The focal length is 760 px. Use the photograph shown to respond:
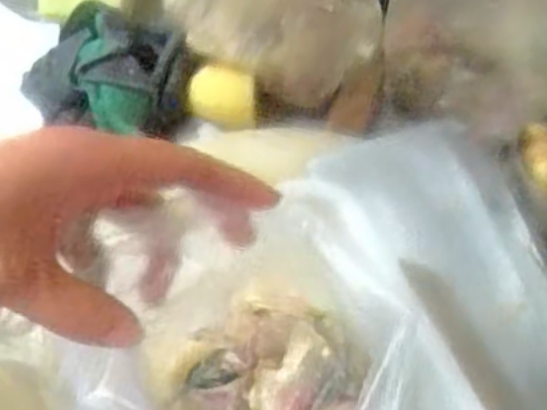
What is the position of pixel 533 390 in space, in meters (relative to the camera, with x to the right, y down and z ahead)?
(0.164, 0.118, 0.473)

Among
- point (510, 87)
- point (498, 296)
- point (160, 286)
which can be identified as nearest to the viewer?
point (160, 286)

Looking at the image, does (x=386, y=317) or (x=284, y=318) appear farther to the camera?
(x=284, y=318)

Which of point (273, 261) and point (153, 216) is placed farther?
point (273, 261)

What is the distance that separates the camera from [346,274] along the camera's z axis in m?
0.391

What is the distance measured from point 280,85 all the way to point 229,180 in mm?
259

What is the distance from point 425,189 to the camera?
21.11 inches

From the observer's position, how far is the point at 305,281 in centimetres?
44.9

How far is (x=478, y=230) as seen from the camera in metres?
0.515

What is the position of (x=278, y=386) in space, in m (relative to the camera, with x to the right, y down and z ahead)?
(0.003, 0.090, 0.383)

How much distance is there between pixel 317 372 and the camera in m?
0.409

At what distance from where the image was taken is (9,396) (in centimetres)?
51.2

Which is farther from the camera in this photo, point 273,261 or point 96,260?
point 273,261

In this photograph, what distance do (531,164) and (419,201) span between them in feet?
0.277

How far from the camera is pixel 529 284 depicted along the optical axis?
496 mm

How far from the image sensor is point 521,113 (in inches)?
22.16

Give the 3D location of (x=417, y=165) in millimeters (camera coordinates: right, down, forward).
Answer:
(104, -28, 543)

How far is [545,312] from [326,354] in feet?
0.529

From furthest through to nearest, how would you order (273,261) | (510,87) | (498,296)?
1. (510,87)
2. (498,296)
3. (273,261)

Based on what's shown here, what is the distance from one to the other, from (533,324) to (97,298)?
28.9 centimetres

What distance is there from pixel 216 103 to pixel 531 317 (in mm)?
299

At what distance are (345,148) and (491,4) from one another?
0.584ft

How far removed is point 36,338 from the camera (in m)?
0.340
